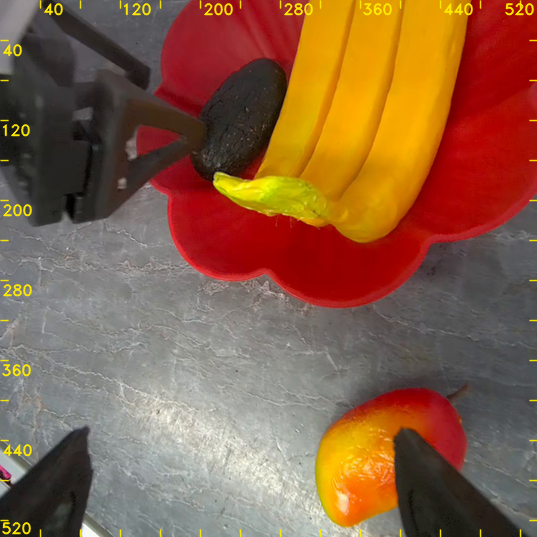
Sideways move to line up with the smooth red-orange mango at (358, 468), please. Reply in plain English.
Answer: About 61 millimetres right.
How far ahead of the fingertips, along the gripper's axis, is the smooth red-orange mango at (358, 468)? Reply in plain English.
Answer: Looks like 48 millimetres.
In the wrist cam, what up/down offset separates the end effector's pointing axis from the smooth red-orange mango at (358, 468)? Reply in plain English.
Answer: That's 83 millimetres down, gripper frame.
